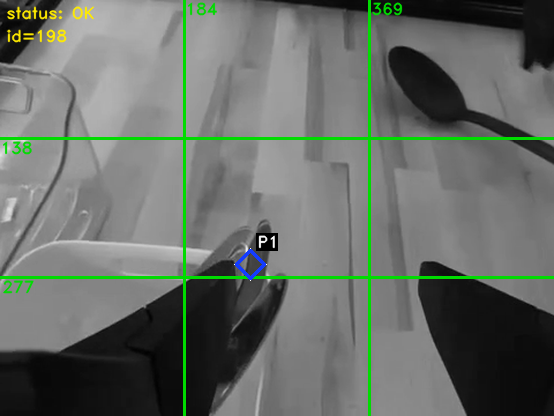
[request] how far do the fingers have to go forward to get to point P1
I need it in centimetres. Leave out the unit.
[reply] 8.2
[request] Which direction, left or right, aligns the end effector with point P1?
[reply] left
